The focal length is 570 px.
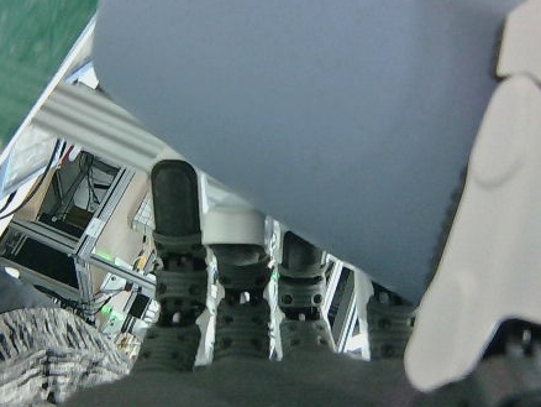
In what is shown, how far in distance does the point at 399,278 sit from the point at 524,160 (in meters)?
0.045

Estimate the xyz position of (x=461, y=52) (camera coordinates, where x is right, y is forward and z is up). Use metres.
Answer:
(0.031, 0.095, 0.025)

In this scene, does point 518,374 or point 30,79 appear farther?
point 30,79

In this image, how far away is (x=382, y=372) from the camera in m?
0.096

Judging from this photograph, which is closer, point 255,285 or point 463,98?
point 463,98

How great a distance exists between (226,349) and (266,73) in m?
0.098

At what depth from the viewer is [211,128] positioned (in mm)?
113

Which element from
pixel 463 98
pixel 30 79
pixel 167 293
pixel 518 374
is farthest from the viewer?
pixel 30 79

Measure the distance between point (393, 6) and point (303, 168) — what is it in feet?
0.105

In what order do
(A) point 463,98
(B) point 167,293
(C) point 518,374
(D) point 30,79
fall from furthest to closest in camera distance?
(D) point 30,79, (B) point 167,293, (A) point 463,98, (C) point 518,374

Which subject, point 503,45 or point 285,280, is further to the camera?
point 285,280

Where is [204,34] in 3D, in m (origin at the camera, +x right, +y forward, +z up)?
(-0.012, 0.107, 0.032)

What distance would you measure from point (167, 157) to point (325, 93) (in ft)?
0.252

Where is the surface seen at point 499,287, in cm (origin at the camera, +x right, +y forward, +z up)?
(2.7, 6.9, -1.0)

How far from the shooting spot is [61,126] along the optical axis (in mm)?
643

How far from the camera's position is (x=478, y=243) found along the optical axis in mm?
74

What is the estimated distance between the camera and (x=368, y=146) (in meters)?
0.099

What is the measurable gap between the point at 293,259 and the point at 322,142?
101 mm

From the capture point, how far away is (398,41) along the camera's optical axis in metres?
0.097

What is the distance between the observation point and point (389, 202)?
4.00 inches

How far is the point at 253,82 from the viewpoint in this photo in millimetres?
105

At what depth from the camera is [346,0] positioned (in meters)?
0.100
